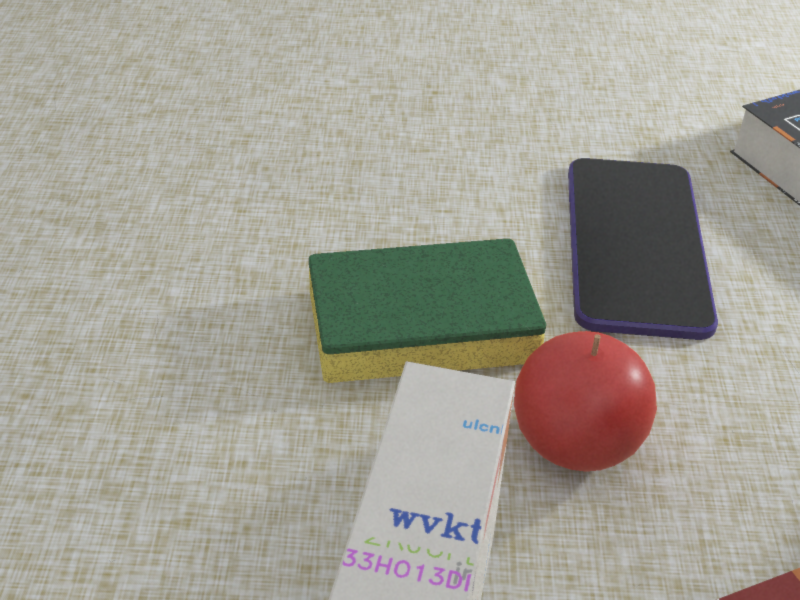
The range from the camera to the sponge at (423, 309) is 52cm.
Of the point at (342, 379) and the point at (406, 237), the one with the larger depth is the point at (406, 237).
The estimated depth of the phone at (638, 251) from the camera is 59cm.
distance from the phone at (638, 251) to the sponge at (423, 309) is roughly 14cm
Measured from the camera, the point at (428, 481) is 35cm away.
